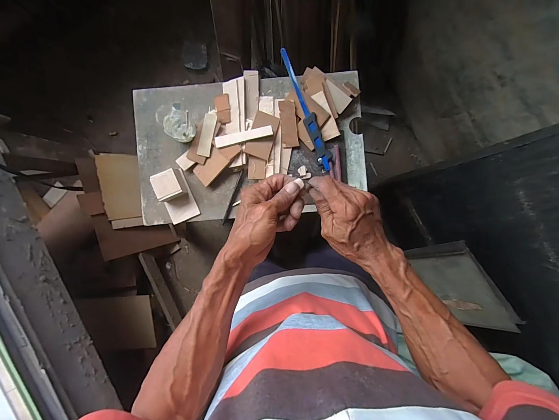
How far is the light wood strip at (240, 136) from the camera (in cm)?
62.6
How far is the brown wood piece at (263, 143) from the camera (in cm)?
63.3
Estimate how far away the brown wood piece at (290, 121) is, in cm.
64.1
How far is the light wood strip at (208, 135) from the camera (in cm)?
63.7
